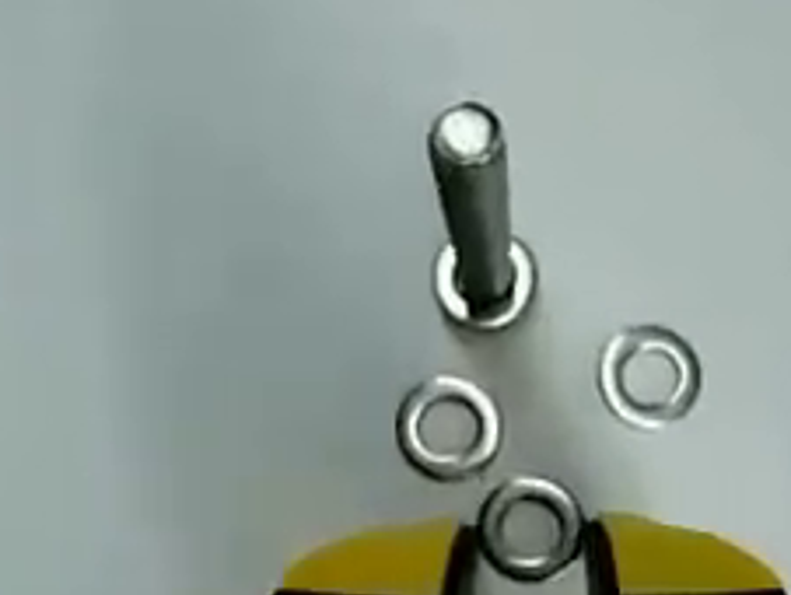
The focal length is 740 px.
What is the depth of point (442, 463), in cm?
13.0
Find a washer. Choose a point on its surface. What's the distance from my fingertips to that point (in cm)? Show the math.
Where the fingertips would meet: pixel (565, 491), depth ≈ 12.8 cm
Washer: pixel (446, 390), depth ≈ 13.6 cm
Ahead = object depth - fingertip depth = 13.6 - 12.8 = 0.8 cm
Right of the fingertips ≈ -2.2 cm
Down from the fingertips ≈ -1.8 cm
Total distance = sqrt(ahead^2 + right^2 + down^2) = sqrt(0.8^2 + (-2.2)^2 + (-1.8)^2) = 3.0 cm
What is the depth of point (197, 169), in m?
0.158
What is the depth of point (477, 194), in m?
0.097
